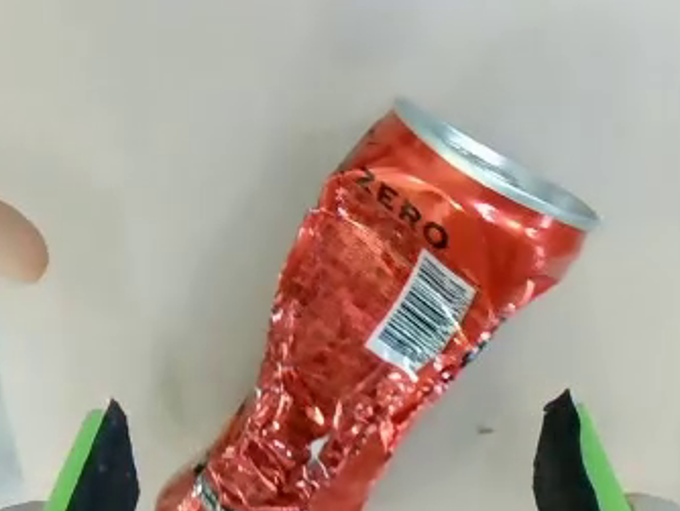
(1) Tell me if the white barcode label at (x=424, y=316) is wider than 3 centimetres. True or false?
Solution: false
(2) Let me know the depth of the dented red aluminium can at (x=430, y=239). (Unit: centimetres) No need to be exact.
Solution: about 14 centimetres
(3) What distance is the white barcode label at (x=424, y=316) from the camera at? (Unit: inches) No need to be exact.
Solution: about 6 inches
